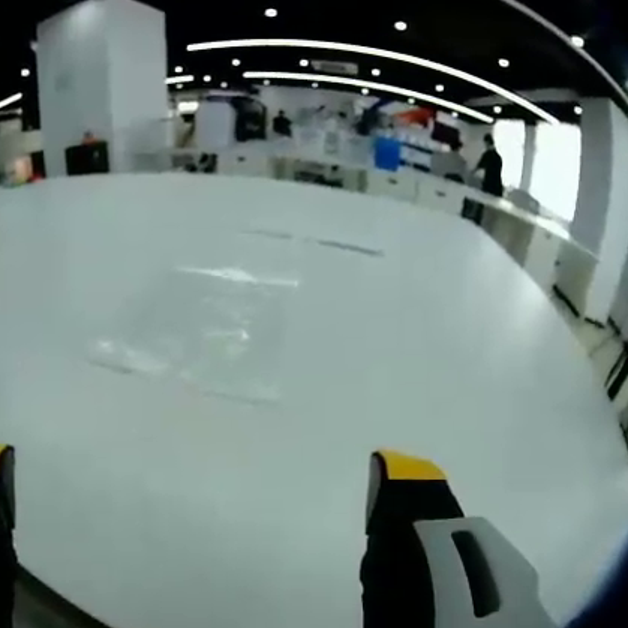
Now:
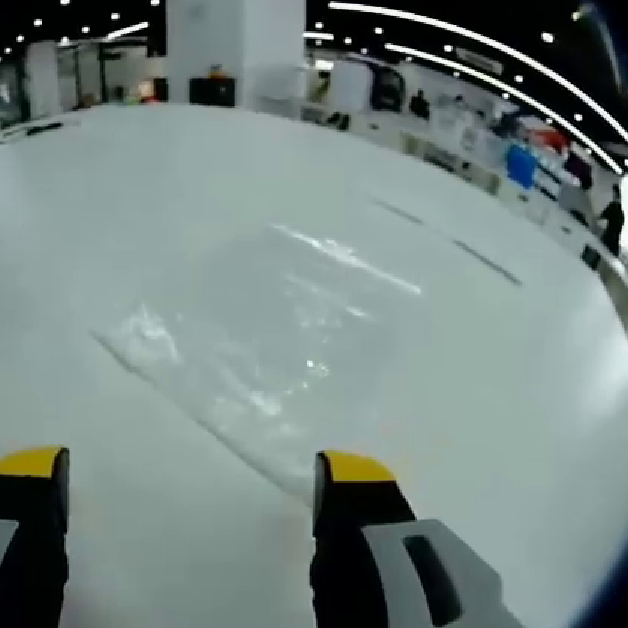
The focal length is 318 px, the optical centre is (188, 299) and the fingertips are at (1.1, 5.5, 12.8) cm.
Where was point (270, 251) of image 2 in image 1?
[179, 287]
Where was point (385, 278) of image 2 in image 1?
[270, 282]
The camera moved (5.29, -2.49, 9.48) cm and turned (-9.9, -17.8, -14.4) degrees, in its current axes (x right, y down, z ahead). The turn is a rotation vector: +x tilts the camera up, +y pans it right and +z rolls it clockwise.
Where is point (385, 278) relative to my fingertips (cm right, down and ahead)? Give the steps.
Match in image 1: (270, 282)
Lens distortion: too large to triangulate
Depth ≈ 24.4 cm
Right of the camera ≈ 17.6 cm
Down from the camera ≈ -1.9 cm
From the fingertips = (right, down, depth) − fingertips = (17.6, -1.9, 24.4) − (1.1, 5.5, 12.8) = (16.5, -7.4, 11.6) cm
Between the fingers? no
